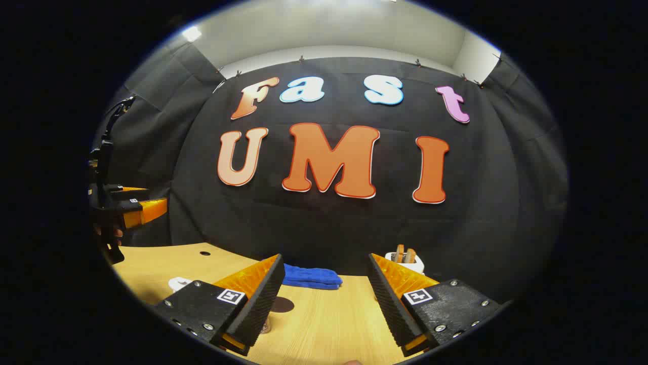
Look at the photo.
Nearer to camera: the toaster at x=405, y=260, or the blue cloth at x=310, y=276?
the toaster
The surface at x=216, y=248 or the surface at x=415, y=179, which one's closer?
Looks like the surface at x=415, y=179.
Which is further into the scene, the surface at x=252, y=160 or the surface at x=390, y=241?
The surface at x=252, y=160 is farther.
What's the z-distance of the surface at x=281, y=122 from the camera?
Estimated at 59.2 cm.
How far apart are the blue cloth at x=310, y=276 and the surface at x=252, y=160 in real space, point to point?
The distance is about 52.0 cm.
